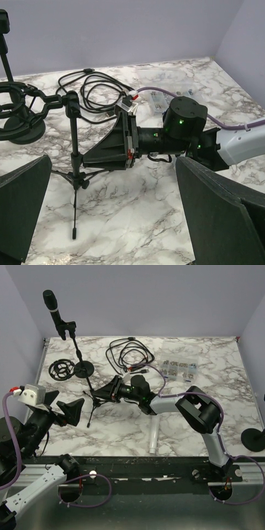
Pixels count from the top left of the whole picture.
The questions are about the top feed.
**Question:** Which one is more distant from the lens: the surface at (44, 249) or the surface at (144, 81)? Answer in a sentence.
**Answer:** Comparing how far the surface at (44, 249) and the surface at (144, 81) are from the camera, the farther is the surface at (144, 81).

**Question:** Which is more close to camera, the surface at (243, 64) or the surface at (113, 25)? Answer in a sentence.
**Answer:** In the depth comparison of the surface at (243, 64) and the surface at (113, 25), the closer one is the surface at (113, 25).

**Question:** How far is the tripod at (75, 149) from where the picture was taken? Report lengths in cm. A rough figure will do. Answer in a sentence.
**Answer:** Along the camera's viewing axis, the tripod at (75, 149) is 38 centimeters out.

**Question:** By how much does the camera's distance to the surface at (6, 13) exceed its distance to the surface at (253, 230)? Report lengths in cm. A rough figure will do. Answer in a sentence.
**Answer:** Subtracting the depth of the surface at (253, 230) from that of the surface at (6, 13) gives 31 centimeters.

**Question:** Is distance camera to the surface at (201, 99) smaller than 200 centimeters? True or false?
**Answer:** True.

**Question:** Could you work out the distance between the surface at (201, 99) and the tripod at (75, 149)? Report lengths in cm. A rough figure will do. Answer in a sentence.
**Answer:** The 3D distance between the surface at (201, 99) and the tripod at (75, 149) comes to 60 centimeters.

